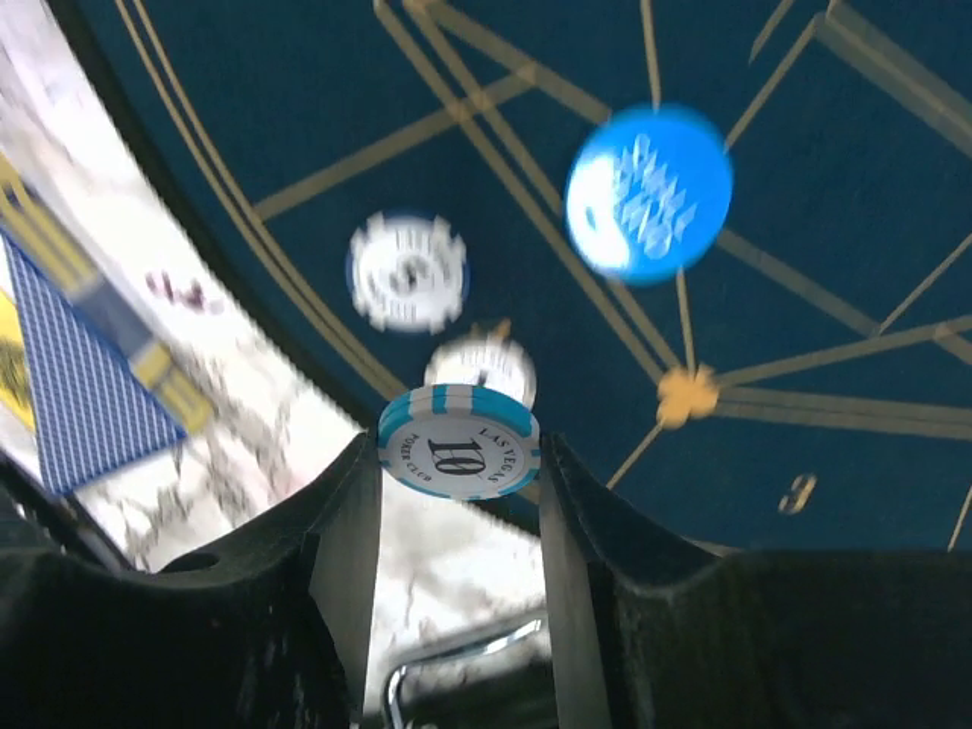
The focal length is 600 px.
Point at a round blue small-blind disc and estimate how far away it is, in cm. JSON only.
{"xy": [649, 183], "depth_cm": 17.5}
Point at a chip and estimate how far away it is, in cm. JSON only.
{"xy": [406, 258], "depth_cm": 18.9}
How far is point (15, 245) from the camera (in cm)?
17.1
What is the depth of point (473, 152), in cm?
17.4
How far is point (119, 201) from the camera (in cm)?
18.5
